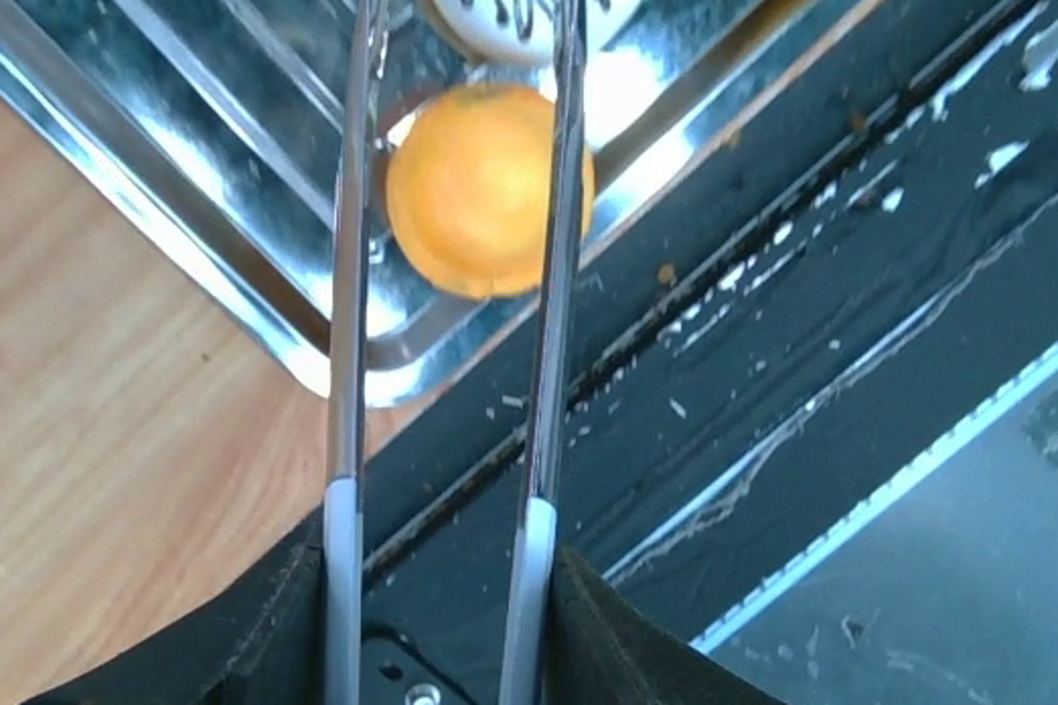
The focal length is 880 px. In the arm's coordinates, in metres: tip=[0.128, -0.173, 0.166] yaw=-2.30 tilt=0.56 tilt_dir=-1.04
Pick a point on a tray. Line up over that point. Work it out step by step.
Tray: at (195, 254)
Where the gripper would land: (357, 342)
Error right in the image ≈ -0.050 m
Error up in the image ≈ 0.032 m
Image right, in the arm's axes = (cos(yaw), sin(yaw)) = (cos(-2.30), sin(-2.30)) = (-0.666, -0.746)
Image up, in the arm's axes = (-sin(yaw), cos(yaw)) = (0.746, -0.666)
Move = error right × image right + error up × image up = -0.050 × (-0.666, -0.746) + 0.032 × (0.746, -0.666) = (0.057, 0.016) m
Target = tip + move = (0.128, -0.173) + (0.057, 0.016) = (0.185, -0.157) m
Distance to move = √(0.057² + 0.016²) = 0.059 m
Lined up to begin with (within 0.02 m)? 0.059 ≥ 0.02, so no
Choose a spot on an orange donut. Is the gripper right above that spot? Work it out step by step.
Orange donut: at (483, 189)
Where the gripper would land: (357, 342)
Error right in the image ≈ 0.034 m
Error up in the image ≈ 0.052 m
Image right, in the arm's axes = (cos(yaw), sin(yaw)) = (cos(-2.30), sin(-2.30)) = (-0.666, -0.746)
Image up, in the arm's axes = (-sin(yaw), cos(yaw)) = (0.746, -0.666)
Move = error right × image right + error up × image up = 0.034 × (-0.666, -0.746) + 0.052 × (0.746, -0.666) = (0.016, -0.060) m
Target = tip + move = (0.128, -0.173) + (0.016, -0.060) = (0.144, -0.233) m
Distance to move = √(0.016² + (-0.060)²) = 0.062 m
Lined up (within 0.02 m)? 0.062 ≥ 0.02, so no
